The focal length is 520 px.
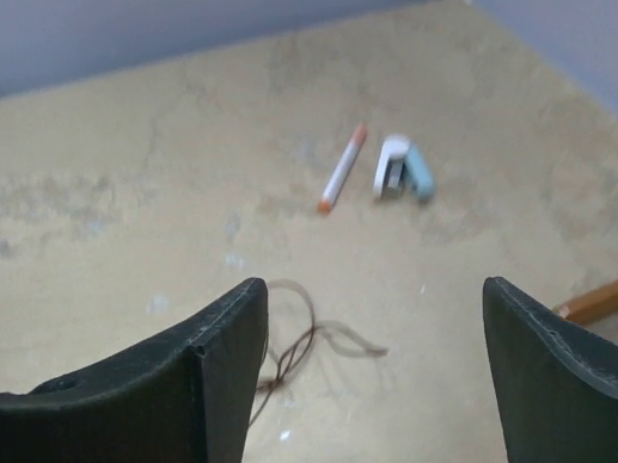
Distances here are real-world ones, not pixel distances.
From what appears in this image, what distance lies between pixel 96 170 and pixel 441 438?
16.02 inches

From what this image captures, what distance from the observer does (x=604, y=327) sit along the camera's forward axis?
1.251 ft

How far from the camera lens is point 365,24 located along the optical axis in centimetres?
69.6

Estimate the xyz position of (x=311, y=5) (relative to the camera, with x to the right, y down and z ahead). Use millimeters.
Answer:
(5, -316, 730)

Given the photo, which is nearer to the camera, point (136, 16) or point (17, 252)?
point (17, 252)

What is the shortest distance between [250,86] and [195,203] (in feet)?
0.611

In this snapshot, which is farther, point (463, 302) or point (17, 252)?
point (17, 252)

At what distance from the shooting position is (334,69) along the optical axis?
632 mm

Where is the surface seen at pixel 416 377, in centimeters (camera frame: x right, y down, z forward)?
(8.0, 10.8, 37.6)

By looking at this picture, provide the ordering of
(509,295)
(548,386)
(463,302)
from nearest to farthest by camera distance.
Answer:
(548,386) < (509,295) < (463,302)

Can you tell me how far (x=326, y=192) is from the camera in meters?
0.487

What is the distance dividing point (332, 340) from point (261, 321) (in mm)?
266

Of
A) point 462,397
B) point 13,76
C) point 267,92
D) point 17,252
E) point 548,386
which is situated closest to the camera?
point 548,386

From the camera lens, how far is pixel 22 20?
61.6cm

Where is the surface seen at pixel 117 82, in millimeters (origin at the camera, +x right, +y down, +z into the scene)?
(-218, -172, 632)

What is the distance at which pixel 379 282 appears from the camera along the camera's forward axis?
43.2cm

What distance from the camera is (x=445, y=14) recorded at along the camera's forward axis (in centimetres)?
71.0

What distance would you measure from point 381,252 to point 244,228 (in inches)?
4.93

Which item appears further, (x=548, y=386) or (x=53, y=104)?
(x=53, y=104)

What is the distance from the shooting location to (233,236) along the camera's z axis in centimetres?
47.3

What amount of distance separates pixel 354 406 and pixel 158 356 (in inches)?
11.77

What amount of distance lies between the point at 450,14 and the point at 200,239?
1.602 feet

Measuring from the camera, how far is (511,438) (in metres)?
0.112
